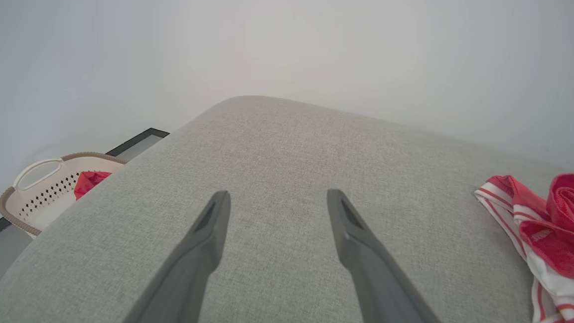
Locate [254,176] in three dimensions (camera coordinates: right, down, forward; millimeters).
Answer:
(-39, 18, 289)

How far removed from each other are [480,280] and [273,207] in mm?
193

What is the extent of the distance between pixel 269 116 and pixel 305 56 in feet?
0.822

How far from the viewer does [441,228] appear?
24.6 cm

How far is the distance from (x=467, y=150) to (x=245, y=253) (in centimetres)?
37.2

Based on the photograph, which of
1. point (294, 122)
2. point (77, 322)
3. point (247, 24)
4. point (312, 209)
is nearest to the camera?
point (77, 322)

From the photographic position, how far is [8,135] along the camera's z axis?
613 mm

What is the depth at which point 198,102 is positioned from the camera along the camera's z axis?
2.691 ft

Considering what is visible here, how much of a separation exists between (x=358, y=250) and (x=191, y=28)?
2.594 feet

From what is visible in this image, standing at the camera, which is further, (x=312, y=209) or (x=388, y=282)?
(x=312, y=209)

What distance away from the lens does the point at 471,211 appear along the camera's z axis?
26.7 cm

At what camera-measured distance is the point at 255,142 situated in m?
0.353

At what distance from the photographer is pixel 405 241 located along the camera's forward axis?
23.2 cm

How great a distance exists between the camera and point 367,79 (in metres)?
0.553

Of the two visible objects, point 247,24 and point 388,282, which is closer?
point 388,282

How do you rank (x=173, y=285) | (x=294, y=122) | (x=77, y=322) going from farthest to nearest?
(x=294, y=122)
(x=77, y=322)
(x=173, y=285)

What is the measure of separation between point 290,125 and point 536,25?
442 millimetres

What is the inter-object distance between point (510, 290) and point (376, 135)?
24.8 centimetres

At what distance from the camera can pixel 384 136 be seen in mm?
392

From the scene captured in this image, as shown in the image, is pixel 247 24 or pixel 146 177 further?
pixel 247 24

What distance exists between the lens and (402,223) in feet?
0.812

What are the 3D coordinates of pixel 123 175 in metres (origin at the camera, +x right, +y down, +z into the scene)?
(-0.193, 0.016, 0.280)

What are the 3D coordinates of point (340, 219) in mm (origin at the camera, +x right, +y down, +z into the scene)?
(18, 20, 85)
